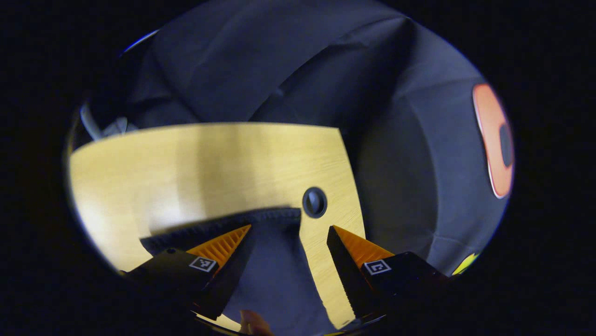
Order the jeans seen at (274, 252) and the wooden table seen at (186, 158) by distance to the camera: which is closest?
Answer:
the wooden table
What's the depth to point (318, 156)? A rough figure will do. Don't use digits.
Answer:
thirty-one centimetres
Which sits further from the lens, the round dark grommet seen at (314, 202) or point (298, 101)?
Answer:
point (298, 101)
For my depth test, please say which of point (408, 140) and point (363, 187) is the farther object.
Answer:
point (363, 187)
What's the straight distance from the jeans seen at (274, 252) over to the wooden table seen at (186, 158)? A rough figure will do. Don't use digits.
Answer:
nineteen centimetres
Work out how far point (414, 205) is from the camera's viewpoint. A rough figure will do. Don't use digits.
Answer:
twenty-eight centimetres
